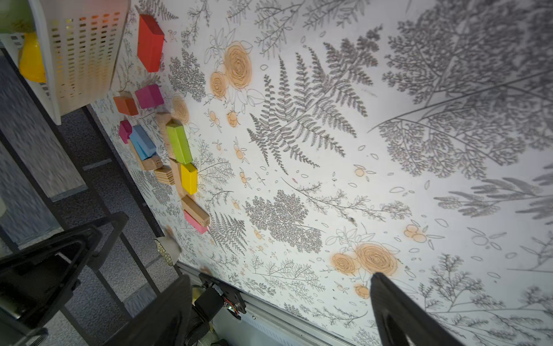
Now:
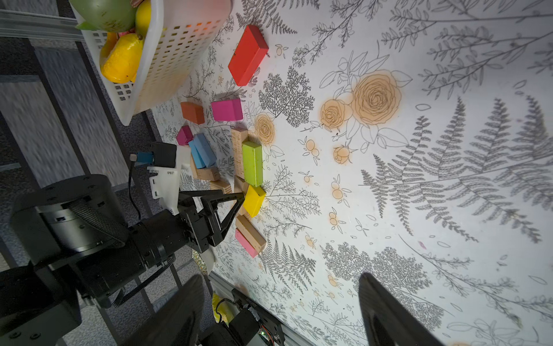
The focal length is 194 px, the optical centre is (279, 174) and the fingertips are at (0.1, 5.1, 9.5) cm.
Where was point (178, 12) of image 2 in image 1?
[63, 6]
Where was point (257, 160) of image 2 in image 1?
[180, 139]
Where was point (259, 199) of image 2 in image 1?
[191, 175]
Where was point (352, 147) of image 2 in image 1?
[237, 111]
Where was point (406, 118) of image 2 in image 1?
[258, 78]
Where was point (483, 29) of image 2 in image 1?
[275, 1]
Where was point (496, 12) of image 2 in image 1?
out of view
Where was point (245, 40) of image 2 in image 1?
[142, 29]
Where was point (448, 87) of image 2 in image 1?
[272, 48]
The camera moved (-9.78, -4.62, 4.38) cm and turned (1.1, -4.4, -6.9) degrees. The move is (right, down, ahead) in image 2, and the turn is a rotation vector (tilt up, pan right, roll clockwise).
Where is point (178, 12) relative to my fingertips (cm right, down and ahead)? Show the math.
Match in image 1: (63, 6)
Lens distortion: small
Without the rotation = (63, 6) rotated by (-1.1, 4.4, 6.9) degrees = (116, 3)
Disparity in x = 116 − 178 = -62 px
Pixels from centre = 116 − 279 = -163 px
Depth = (focal length × move right − pixels from centre × move ahead) / disparity = (194 × (-9.78) − (-163) × 4.38) / (-62) = (-1897.32 − (-713.94)) / (-62) = -1183.38 / (-62) = 19.1 cm
Right of the camera ≈ -9.9 cm
Down from the camera ≈ -14.8 cm
From the fingertips = (right, down, depth) − fingertips = (-9.9, -14.8, 19.1) − (0.1, 5.1, 9.5) = (-10.0, -19.9, 9.6) cm
Would the fingertips close on that exact spot? no
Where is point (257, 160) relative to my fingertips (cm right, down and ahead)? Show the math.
Match in image 1: (180, 139)
Lens distortion: small
Without the rotation = (180, 139) rotated by (-1.1, 4.4, 6.9) degrees = (203, 134)
Disparity in x = 203 − 257 = -54 px
Pixels from centre = 203 − 279 = -76 px
Depth = (focal length × move right − pixels from centre × move ahead) / disparity = (194 × (-9.78) − (-76) × 4.38) / (-54) = (-1897.32 − (-332.88)) / (-54) = -1564.44 / (-54) = 29.0 cm
Right of the camera ≈ -3.3 cm
Down from the camera ≈ -1.9 cm
From the fingertips = (right, down, depth) − fingertips = (-3.3, -1.9, 29.0) − (0.1, 5.1, 9.5) = (-3.4, -7.0, 19.5) cm
Would the fingertips close on that exact spot? no
